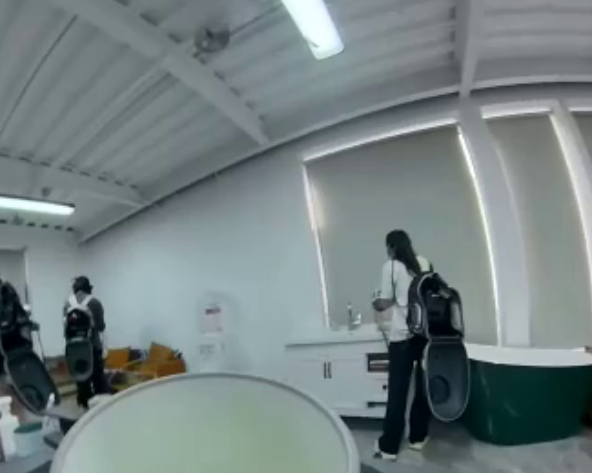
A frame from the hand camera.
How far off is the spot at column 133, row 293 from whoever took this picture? 389.2 centimetres.
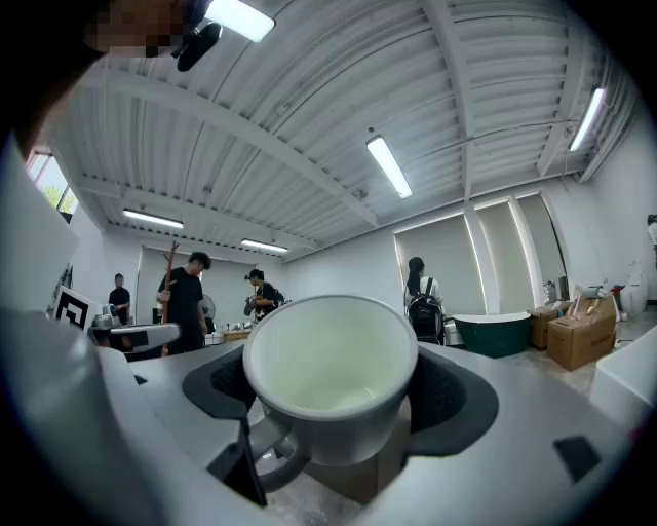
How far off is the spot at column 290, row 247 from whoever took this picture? 536.4 centimetres.
